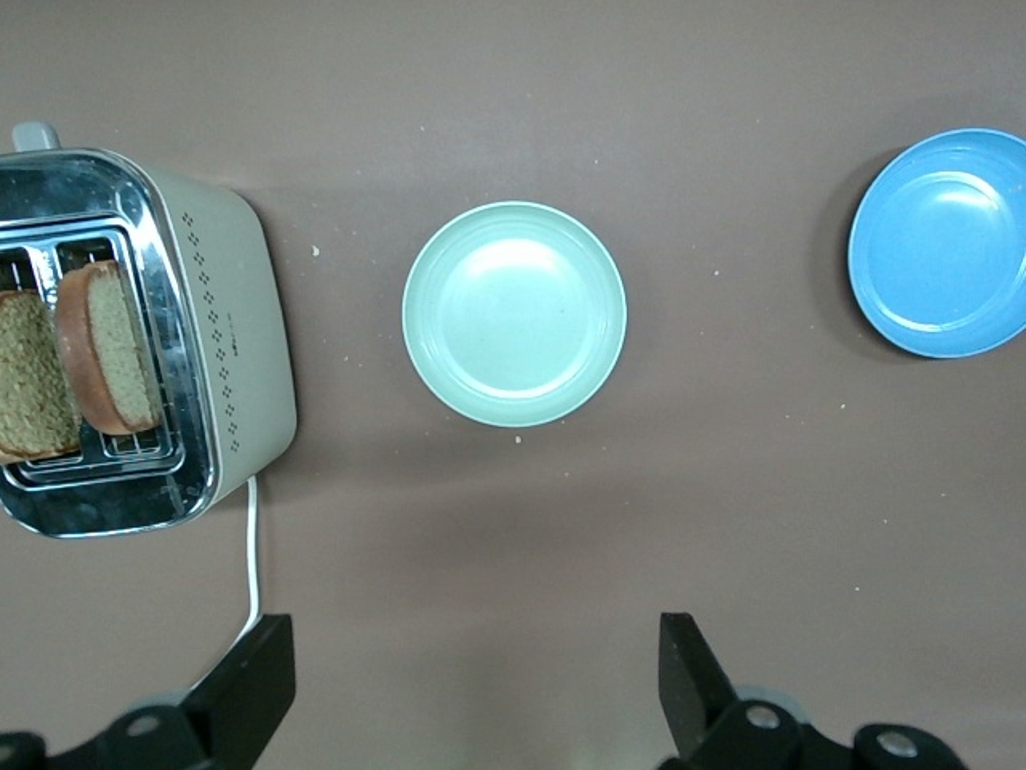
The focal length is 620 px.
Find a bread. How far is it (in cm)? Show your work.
Pixel: (113, 380)
Edge pixels: (77, 269), (127, 433)
Span in the image = sqrt((127 - 77)**2 + (433 - 269)**2) = 171 px
Actual span ~ 9.9 cm
Depth = focal length * actual span / span in the image = 620 * 9.9 / 171 = 35.9 cm
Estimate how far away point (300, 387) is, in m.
0.583
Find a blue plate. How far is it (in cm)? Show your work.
Pixel: (938, 231)
Edge pixels: (937, 135), (937, 356)
Span in the image = 356 - 135 = 221 px
Actual span ~ 19.4 cm
Depth = focal length * actual span / span in the image = 620 * 19.4 / 221 = 54.4 cm
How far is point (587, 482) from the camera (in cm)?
60.4
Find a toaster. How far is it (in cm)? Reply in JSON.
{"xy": [186, 244], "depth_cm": 40.6}
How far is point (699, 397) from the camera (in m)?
0.591
